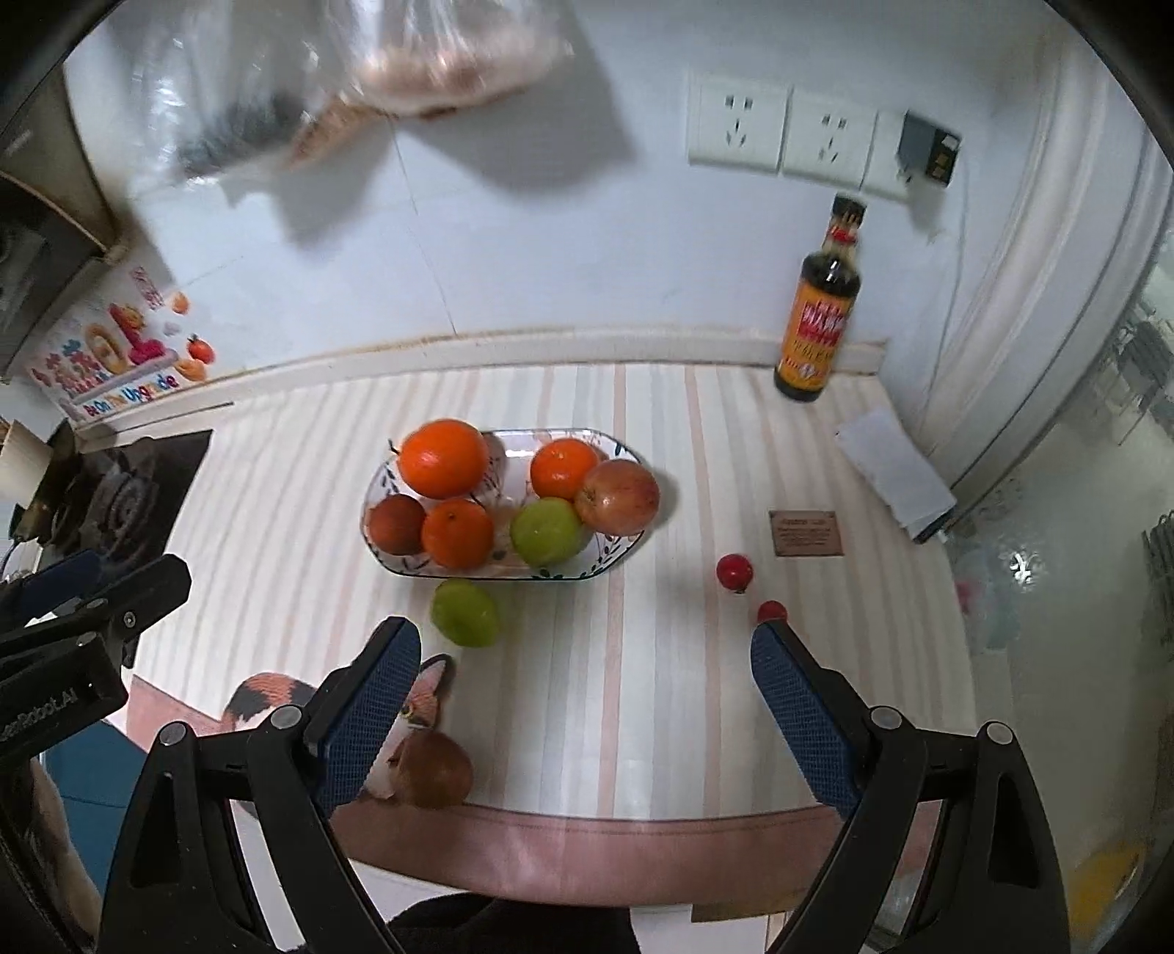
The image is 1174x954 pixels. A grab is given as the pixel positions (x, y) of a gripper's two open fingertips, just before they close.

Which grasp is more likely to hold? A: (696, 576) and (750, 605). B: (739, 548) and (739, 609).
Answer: B

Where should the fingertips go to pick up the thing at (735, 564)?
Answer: [[705, 561], [757, 592]]

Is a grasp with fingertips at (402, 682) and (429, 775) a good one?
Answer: No

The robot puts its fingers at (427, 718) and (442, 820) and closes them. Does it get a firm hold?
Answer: Yes

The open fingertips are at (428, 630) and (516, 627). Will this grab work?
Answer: Yes

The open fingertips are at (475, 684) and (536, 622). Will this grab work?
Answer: No

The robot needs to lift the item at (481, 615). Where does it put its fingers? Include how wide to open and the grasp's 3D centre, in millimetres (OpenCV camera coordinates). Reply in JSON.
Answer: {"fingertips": [[440, 648], [498, 589]], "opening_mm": 70, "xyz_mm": [-93, 98, 354]}

